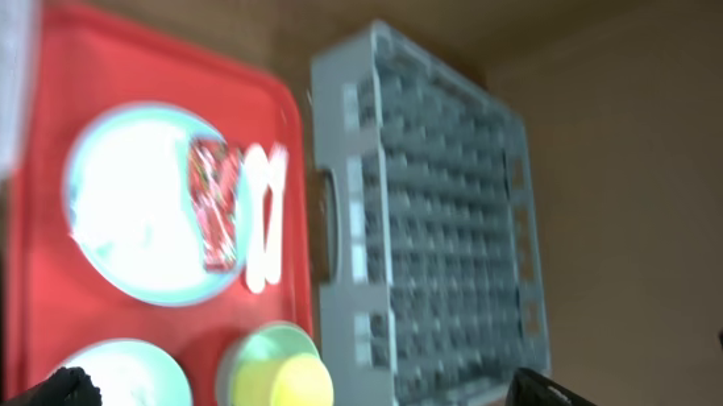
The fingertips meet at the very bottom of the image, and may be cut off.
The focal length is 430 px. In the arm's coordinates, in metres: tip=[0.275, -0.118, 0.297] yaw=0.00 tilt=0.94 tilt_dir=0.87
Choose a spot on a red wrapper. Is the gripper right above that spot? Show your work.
Red wrapper: at (215, 158)
Going straight down, the gripper lands at: (31, 341)
Offset right in the image ≈ 0.137 m
Offset up in the image ≈ 0.179 m
Image right, in the arm's axes = (cos(yaw), sin(yaw)) = (cos(0.00), sin(0.00)) = (1.000, 0.000)
Image up, in the arm's axes = (-sin(yaw), cos(yaw)) = (0.000, 1.000)
Move = offset right × image right + offset up × image up = 0.137 × (1.000, 0.000) + 0.179 × (0.000, 1.000) = (0.137, 0.179) m
New position = tip + move = (0.275, -0.118) + (0.137, 0.179) = (0.412, 0.061) m
Length of the move = √(0.137² + 0.179²) = 0.225 m
Lined up (within 0.02 m)? 0.225 ≥ 0.02, so no
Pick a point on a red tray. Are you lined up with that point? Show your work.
Red tray: at (112, 65)
Going straight down, the gripper lands at: (31, 341)
Offset right in the image ≈ 0.034 m
Offset up in the image ≈ 0.247 m
Image right, in the arm's axes = (cos(yaw), sin(yaw)) = (cos(0.00), sin(0.00)) = (1.000, 0.000)
Image up, in the arm's axes = (-sin(yaw), cos(yaw)) = (0.000, 1.000)
Move = offset right × image right + offset up × image up = 0.034 × (1.000, 0.000) + 0.247 × (0.000, 1.000) = (0.034, 0.247) m
New position = tip + move = (0.275, -0.118) + (0.034, 0.247) = (0.309, 0.129) m
Length of the move = √(0.034² + 0.247²) = 0.249 m
Lined up (within 0.02 m)? 0.249 ≥ 0.02, so no
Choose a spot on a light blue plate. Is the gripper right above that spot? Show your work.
Light blue plate: at (145, 257)
Going straight down, the gripper lands at: (31, 341)
Offset right in the image ≈ 0.081 m
Offset up in the image ≈ 0.074 m
Image right, in the arm's axes = (cos(yaw), sin(yaw)) = (cos(0.00), sin(0.00)) = (1.000, 0.000)
Image up, in the arm's axes = (-sin(yaw), cos(yaw)) = (0.000, 1.000)
Move = offset right × image right + offset up × image up = 0.081 × (1.000, 0.000) + 0.074 × (0.000, 1.000) = (0.081, 0.074) m
New position = tip + move = (0.275, -0.118) + (0.081, 0.074) = (0.356, -0.044) m
Length of the move = √(0.081² + 0.074²) = 0.110 m
Lined up (within 0.02 m)? 0.110 ≥ 0.02, so no
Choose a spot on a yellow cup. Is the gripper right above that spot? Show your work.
Yellow cup: at (299, 384)
Going straight down, the gripper lands at: (31, 341)
Offset right in the image ≈ 0.229 m
Offset up in the image ≈ -0.042 m
Image right, in the arm's axes = (cos(yaw), sin(yaw)) = (cos(0.00), sin(0.00)) = (1.000, 0.000)
Image up, in the arm's axes = (-sin(yaw), cos(yaw)) = (0.000, 1.000)
Move = offset right × image right + offset up × image up = 0.229 × (1.000, 0.000) + (-0.042) × (0.000, 1.000) = (0.229, -0.042) m
New position = tip + move = (0.275, -0.118) + (0.229, -0.042) = (0.504, -0.160) m
Length of the move = √(0.229² + (-0.042)²) = 0.233 m
Lined up (within 0.02 m)? 0.233 ≥ 0.02, so no
